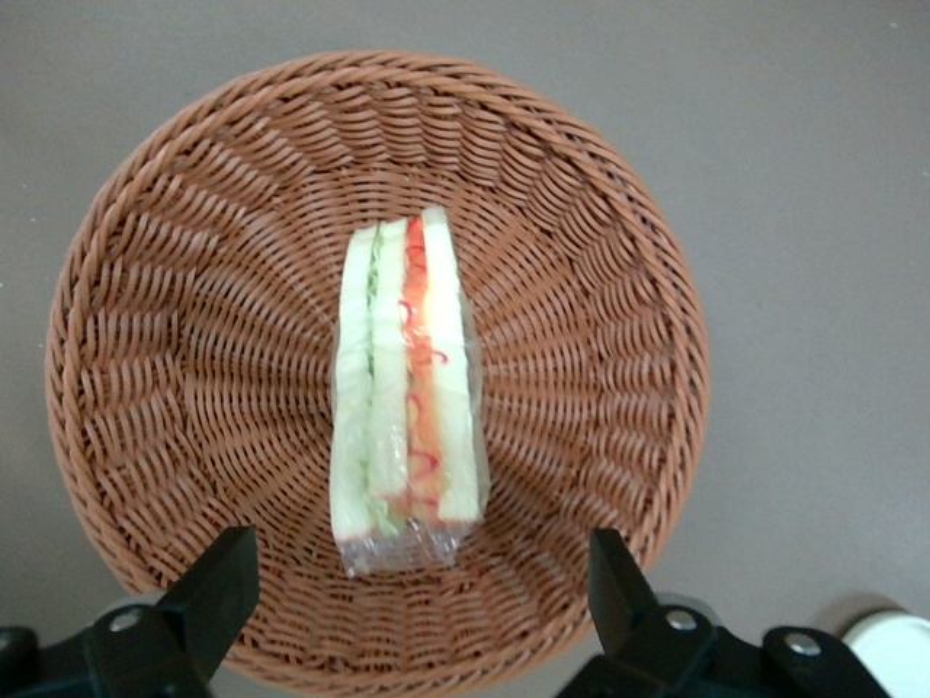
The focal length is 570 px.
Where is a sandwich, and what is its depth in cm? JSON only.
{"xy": [404, 393], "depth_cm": 19.7}
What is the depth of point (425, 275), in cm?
23.1
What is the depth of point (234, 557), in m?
0.14
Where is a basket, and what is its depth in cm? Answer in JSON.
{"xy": [175, 291], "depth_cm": 27.7}
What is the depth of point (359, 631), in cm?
27.9
